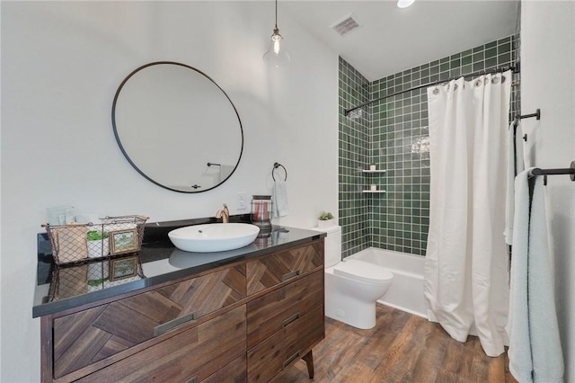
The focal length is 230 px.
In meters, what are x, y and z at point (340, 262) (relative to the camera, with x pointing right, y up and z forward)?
(0.54, -0.72, 2.29)

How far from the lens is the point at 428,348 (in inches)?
68.6

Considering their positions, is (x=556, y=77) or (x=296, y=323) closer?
(x=556, y=77)

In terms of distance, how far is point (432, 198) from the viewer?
221 cm

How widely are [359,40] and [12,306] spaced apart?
9.98 feet

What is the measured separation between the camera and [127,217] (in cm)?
108

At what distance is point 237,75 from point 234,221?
1.03 meters

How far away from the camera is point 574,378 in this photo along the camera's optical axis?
0.52m

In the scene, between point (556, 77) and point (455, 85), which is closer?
point (556, 77)

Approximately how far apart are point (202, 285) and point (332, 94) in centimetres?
233

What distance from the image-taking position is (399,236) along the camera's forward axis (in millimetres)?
2908

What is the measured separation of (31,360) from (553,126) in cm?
201

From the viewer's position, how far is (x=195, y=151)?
4.61 ft

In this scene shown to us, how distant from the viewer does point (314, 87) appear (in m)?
2.28

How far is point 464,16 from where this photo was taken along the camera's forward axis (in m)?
2.03

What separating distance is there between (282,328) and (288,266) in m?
0.31

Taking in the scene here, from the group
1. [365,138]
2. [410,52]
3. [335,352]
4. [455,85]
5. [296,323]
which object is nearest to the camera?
[296,323]

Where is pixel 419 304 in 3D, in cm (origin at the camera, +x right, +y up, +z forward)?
(129, -111, 224)

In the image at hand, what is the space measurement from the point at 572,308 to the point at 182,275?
42.4 inches

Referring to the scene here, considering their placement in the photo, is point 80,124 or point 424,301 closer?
point 80,124

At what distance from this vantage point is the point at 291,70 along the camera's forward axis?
2029 mm

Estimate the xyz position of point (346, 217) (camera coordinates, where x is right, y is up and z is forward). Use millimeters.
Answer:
(693, -302, 2688)

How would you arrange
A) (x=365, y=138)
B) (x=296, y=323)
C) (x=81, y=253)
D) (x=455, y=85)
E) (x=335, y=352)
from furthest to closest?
(x=365, y=138) > (x=455, y=85) > (x=335, y=352) > (x=296, y=323) > (x=81, y=253)
